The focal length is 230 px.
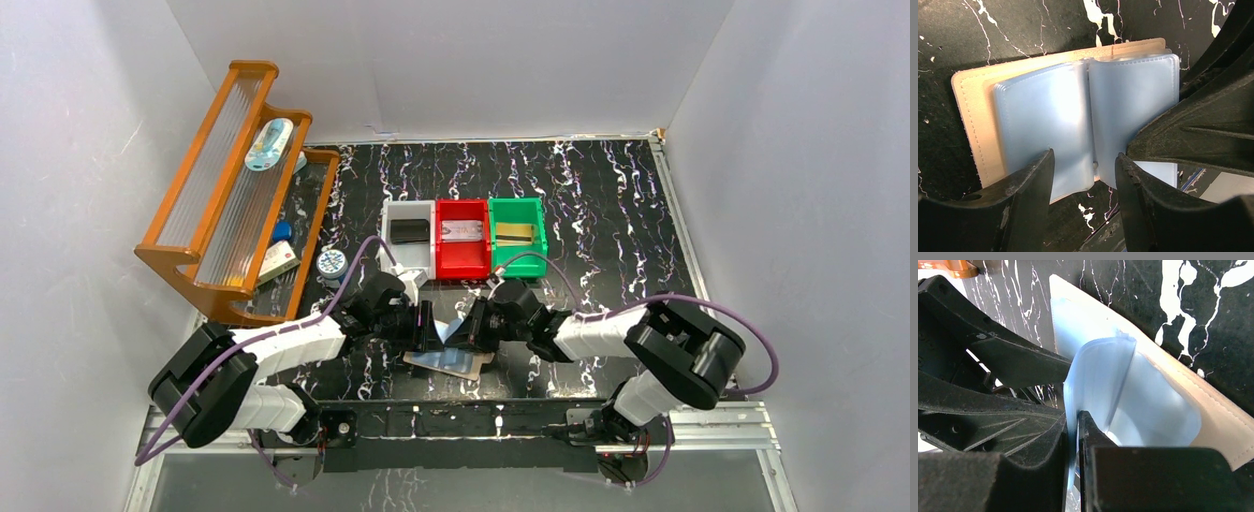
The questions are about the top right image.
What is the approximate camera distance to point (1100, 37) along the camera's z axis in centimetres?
15.2

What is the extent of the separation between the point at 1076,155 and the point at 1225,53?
0.353 feet

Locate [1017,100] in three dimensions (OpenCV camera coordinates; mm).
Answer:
(-37, -14, 123)

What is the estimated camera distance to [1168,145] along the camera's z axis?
127 mm

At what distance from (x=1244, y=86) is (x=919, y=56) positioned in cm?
15.1

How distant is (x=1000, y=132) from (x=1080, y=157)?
0.193 ft

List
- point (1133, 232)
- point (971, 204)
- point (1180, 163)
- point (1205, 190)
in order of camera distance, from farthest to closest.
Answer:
point (1205, 190) → point (1180, 163) → point (1133, 232) → point (971, 204)

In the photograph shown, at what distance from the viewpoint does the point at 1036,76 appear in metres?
0.13

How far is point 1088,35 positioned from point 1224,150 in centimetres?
10.8

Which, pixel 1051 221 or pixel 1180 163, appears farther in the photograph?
pixel 1051 221

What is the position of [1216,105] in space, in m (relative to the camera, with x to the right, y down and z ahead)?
(0.067, -0.010, 0.115)

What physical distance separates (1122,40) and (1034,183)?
0.12 meters

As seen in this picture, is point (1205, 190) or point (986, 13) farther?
point (1205, 190)

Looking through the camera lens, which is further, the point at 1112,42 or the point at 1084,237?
the point at 1084,237

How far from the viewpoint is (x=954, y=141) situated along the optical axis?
0.12m

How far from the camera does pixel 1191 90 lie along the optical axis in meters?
0.13

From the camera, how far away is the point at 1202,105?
11.3 centimetres

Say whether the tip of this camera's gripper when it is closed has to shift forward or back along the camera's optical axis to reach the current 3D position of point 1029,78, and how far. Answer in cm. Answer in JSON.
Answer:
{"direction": "back", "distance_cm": 2.5}

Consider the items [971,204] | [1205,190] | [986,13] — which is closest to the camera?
[971,204]

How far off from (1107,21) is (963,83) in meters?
0.10

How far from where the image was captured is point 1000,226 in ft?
0.20

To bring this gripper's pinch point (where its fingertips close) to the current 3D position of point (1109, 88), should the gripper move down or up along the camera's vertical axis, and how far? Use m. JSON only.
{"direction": "up", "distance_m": 0.041}

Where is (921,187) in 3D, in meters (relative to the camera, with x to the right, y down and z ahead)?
(-0.084, 0.032, 0.115)

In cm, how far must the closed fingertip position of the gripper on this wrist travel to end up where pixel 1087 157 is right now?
1.5

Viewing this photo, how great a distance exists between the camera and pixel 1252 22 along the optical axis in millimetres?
114

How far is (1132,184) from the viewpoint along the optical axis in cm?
9.2

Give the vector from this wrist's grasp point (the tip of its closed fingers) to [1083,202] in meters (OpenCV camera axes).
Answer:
(0.000, 0.046, 0.043)
